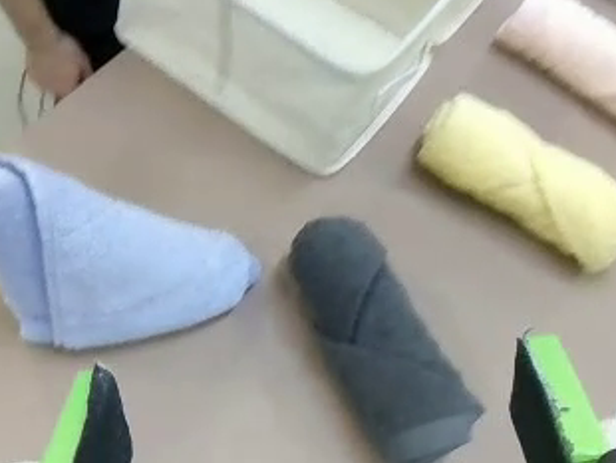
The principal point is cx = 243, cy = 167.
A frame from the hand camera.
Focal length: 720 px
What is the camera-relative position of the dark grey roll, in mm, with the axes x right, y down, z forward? (104, 129, 515)
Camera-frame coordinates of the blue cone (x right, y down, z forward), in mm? (-94, 59, 464)
